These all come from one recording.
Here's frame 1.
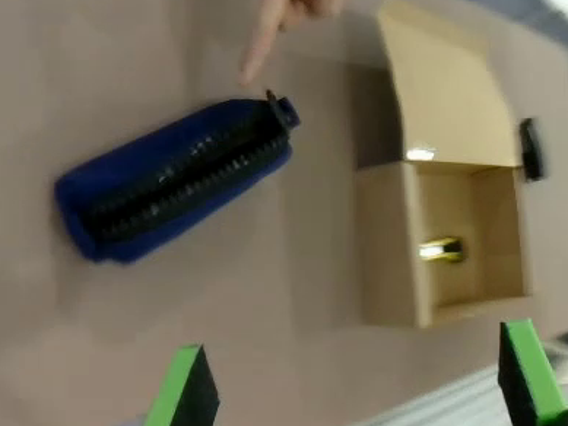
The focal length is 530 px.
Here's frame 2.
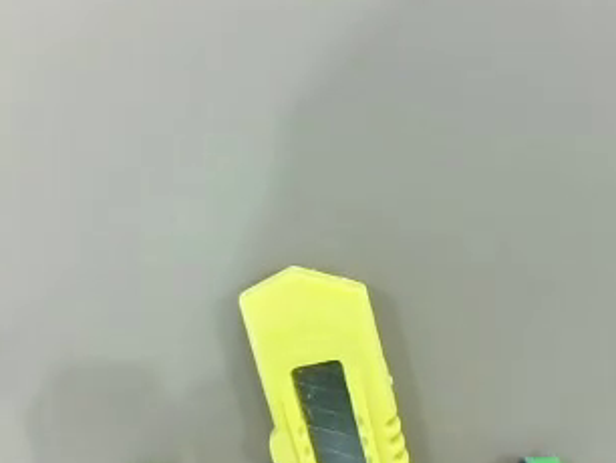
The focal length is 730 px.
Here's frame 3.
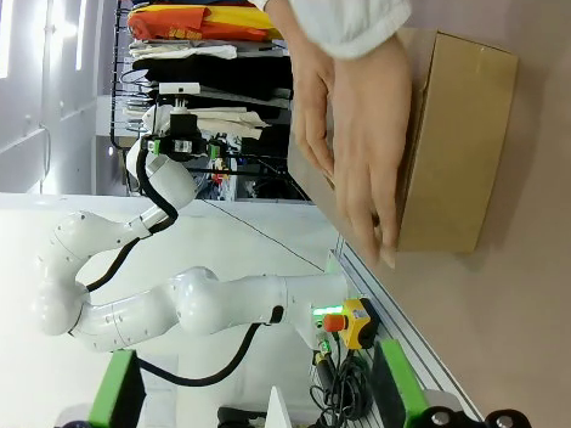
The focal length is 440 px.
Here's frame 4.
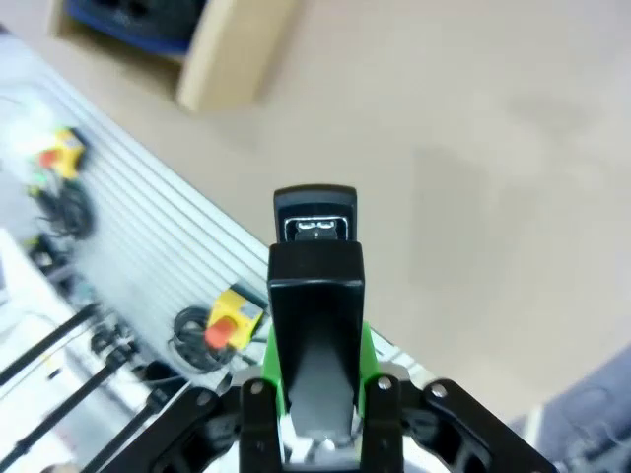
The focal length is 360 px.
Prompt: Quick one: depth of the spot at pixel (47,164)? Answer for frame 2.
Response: Approximately 0.126 m

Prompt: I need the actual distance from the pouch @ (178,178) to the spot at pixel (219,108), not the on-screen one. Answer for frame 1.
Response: Approximately 0.098 m

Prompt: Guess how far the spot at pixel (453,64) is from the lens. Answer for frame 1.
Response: Approximately 0.635 m

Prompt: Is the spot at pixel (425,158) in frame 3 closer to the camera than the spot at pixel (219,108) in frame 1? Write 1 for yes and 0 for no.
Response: 1

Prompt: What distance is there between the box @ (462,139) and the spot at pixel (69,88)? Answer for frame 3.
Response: Approximately 5.322 m

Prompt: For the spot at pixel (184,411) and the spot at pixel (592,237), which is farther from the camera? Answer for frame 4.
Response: The spot at pixel (592,237)

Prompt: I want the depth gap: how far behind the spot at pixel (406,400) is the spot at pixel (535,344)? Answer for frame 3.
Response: Approximately 0.184 m

